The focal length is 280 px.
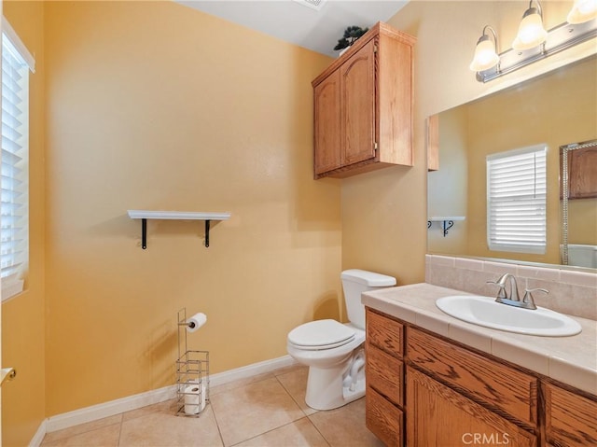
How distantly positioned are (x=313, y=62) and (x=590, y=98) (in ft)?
6.10

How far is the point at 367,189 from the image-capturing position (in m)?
2.21

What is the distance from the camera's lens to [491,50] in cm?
137

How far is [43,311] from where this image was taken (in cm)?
157

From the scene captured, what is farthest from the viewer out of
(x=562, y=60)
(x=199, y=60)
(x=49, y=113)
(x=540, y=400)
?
(x=199, y=60)

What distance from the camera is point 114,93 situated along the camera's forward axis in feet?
5.66

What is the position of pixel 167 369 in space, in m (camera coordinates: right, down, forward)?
(-0.88, 0.98, 1.87)

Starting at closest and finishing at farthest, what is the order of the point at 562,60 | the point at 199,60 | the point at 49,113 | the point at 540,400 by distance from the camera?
1. the point at 540,400
2. the point at 562,60
3. the point at 49,113
4. the point at 199,60

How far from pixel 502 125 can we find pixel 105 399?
2.73 meters

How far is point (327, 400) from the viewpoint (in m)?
1.74

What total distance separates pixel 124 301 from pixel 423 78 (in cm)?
235

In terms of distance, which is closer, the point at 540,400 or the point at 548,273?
the point at 540,400

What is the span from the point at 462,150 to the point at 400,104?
485mm

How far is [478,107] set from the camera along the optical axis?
1.48 m

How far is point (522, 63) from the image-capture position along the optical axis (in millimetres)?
1310

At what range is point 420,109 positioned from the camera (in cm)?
178

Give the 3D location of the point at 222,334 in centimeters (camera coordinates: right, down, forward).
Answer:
(-55, 81, 203)

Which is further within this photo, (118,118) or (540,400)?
(118,118)

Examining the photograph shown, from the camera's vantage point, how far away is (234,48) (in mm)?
2070

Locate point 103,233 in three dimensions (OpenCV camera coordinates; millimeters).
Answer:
(-1194, 63, 1699)

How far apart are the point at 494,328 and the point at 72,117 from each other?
2337 mm

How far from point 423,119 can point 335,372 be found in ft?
5.56
